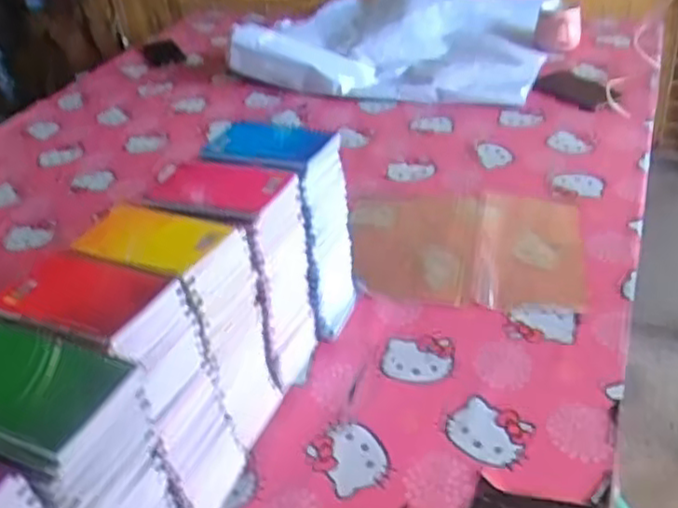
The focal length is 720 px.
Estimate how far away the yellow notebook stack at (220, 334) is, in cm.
69.3
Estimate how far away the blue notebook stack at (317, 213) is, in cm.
82.4
